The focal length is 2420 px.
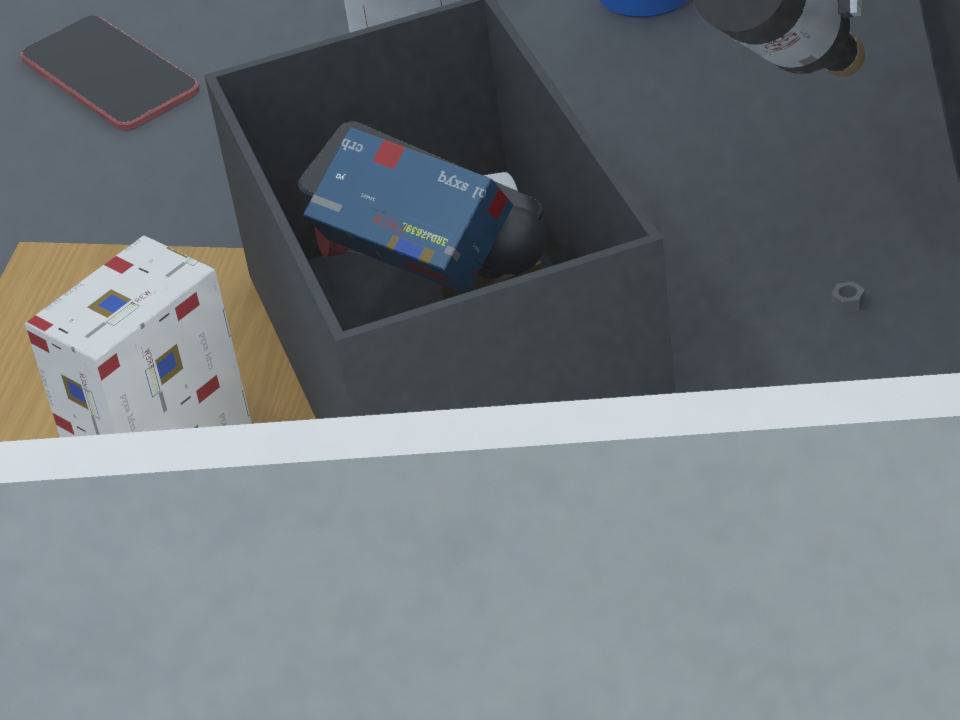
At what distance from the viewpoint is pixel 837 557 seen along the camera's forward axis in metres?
0.802

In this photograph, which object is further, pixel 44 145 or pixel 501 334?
pixel 44 145

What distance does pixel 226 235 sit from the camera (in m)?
1.740

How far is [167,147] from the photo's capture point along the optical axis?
1.832 metres

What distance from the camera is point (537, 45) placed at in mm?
1880

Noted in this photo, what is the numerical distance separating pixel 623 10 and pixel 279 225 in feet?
1.733

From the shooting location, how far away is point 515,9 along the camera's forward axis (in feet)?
6.306

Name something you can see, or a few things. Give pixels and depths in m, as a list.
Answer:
- box (139, 348): 1.417 m
- phone (110, 72): 1.905 m

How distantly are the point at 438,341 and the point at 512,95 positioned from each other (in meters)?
0.291

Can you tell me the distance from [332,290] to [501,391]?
27.3 cm

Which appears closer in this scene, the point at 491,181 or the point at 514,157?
the point at 491,181

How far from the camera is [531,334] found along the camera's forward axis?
1.414 meters

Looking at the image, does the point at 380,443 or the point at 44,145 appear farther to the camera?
the point at 44,145

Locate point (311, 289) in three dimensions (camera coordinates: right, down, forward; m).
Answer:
(-0.098, -0.041, 1.405)

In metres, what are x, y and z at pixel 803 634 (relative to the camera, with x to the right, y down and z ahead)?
(0.110, 0.094, 0.826)

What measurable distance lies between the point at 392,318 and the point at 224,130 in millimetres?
261

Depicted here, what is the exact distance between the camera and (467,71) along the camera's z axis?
1650 millimetres

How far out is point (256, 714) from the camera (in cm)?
85.9
